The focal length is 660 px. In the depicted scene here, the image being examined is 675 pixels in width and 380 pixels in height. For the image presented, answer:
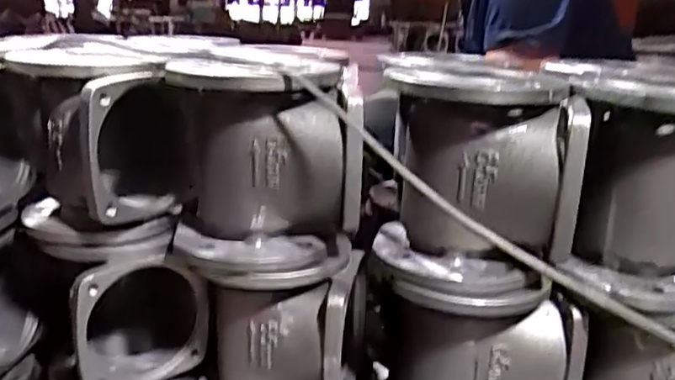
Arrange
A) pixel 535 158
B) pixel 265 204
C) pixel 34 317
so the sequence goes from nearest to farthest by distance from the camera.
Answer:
pixel 535 158, pixel 265 204, pixel 34 317

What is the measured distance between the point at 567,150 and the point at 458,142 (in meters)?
0.097

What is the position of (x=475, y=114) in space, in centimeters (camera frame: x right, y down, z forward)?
(12.3, -6.7, 58.6)

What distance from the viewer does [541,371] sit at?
67.4cm

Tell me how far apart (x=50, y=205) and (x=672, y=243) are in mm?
654

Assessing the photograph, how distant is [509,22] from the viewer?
1.187 meters

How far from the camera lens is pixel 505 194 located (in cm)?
61.5

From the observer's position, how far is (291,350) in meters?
0.676

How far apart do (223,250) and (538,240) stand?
309 millimetres

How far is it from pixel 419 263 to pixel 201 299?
266 mm

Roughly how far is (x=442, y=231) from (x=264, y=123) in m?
0.206

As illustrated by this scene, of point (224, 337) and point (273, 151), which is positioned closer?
point (273, 151)

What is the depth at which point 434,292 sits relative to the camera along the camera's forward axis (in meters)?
0.621

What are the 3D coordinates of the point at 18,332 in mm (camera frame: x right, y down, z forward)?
(-413, 184, 852)

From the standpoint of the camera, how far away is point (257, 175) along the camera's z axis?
647mm

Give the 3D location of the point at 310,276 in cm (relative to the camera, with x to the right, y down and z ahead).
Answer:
(-2.7, 8.8, 67.4)

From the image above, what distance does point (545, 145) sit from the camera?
1.921 ft

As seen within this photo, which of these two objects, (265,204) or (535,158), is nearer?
(535,158)

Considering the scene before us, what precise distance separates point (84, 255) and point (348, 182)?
0.979 feet

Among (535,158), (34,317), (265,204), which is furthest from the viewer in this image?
(34,317)

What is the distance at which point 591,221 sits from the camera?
636 mm

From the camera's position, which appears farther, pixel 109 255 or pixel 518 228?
pixel 109 255

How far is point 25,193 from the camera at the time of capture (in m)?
0.761
